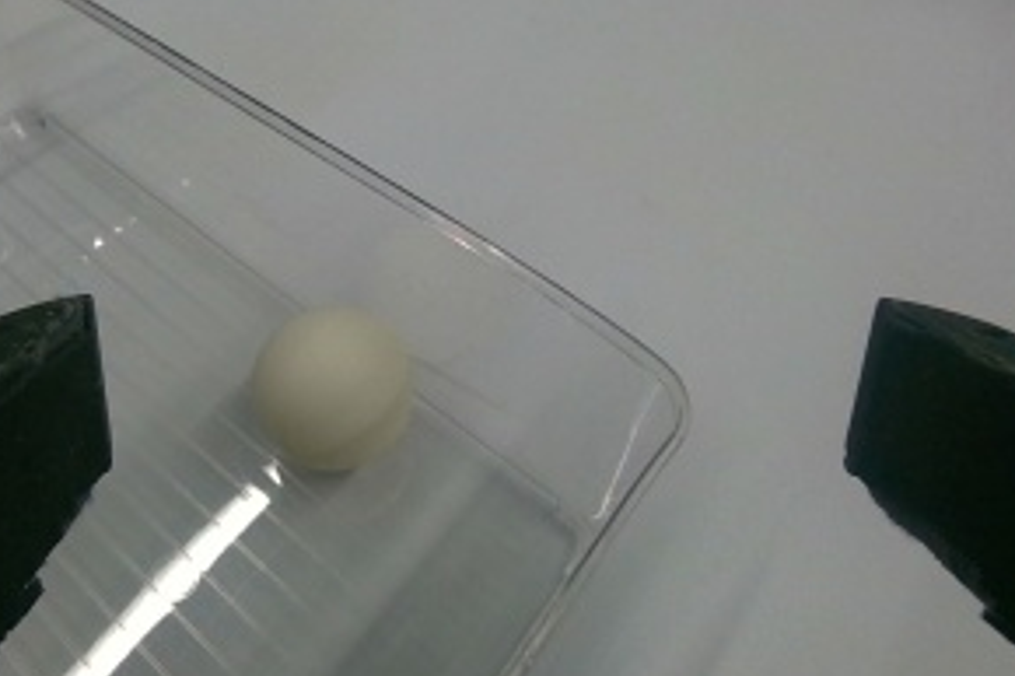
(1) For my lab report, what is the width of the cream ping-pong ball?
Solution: The true width of the cream ping-pong ball is 1.5 inches.
